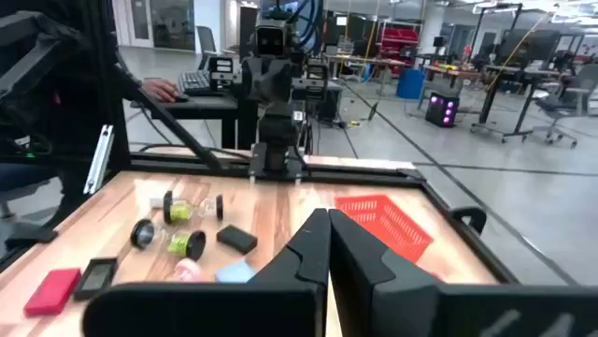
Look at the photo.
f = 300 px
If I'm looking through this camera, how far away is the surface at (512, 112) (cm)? 534.1 cm
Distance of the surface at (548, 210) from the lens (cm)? 270.1 cm
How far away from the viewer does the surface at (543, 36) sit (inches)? 154.8 in
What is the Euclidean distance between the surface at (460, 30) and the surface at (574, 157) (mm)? 2576 mm
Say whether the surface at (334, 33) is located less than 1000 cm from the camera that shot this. yes
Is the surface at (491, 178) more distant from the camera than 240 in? no
